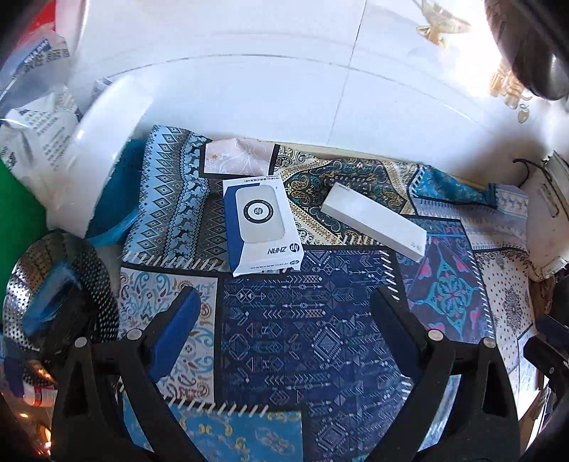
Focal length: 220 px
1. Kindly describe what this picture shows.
A blue and white package and a long white box lie on a patterned patchwork cloth, with black gripper fingers in the foreground and assorted household items around the edges.
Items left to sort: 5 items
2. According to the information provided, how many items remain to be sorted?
5 items
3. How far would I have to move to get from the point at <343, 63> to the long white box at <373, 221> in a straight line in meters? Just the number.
0.204
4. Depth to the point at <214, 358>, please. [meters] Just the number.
0.175
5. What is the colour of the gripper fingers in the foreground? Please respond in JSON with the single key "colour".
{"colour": "black"}
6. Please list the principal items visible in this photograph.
Patterned cloth, blue and white package, long white box, black gripper fingers
